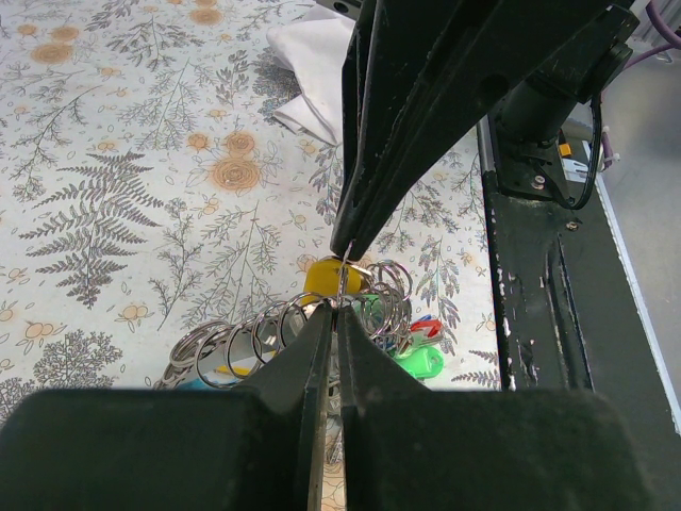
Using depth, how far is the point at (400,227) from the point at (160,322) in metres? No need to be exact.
0.21
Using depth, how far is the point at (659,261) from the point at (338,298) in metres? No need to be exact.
0.37
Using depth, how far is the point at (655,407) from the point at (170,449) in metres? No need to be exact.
0.37
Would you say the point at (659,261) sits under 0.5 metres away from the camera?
Yes
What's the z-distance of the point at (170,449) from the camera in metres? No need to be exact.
0.03
